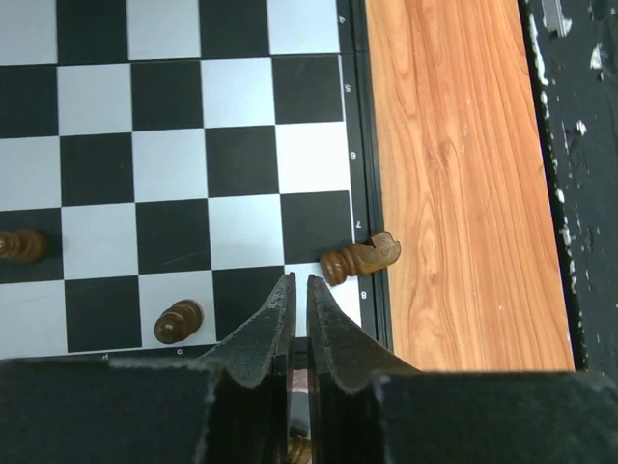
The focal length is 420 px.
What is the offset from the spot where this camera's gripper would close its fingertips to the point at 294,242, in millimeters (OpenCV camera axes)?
(-5, -14, 59)

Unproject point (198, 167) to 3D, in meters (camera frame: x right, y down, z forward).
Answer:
(-0.055, -0.032, 0.207)

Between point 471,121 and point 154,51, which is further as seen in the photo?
point 471,121

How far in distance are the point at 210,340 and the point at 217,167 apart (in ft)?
0.28

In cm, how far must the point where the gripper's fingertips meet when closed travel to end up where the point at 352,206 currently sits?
7.5

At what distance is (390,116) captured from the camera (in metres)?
0.24

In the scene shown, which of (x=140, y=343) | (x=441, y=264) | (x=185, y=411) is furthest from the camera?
(x=441, y=264)

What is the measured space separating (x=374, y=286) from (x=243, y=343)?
130 mm

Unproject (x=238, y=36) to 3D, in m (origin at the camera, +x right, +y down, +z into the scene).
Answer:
(-0.036, -0.100, 0.214)

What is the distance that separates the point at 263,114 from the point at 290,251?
0.232 feet

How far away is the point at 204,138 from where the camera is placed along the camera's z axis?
20.9 centimetres

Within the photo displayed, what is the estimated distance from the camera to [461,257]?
23.5 cm

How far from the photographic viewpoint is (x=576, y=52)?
24.9 centimetres

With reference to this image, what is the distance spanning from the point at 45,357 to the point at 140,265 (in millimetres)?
62

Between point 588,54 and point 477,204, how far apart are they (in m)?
0.12

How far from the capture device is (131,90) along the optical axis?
20.8 centimetres

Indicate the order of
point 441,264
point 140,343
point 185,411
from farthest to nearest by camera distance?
point 441,264 → point 140,343 → point 185,411

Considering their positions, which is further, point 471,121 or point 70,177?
point 471,121

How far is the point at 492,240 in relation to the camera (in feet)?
0.78

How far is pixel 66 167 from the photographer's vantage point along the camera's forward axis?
0.20 meters

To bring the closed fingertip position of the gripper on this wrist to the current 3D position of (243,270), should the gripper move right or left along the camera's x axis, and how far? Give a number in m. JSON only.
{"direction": "left", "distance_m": 0.030}

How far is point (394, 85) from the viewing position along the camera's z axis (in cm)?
24.0

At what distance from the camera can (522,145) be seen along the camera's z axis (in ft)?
0.80

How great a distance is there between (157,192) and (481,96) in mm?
188

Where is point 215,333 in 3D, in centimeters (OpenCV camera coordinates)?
(-4.5, 5.0, 20.2)

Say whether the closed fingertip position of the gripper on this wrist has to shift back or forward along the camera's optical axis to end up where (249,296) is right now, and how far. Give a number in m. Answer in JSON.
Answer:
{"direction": "forward", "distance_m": 0.056}
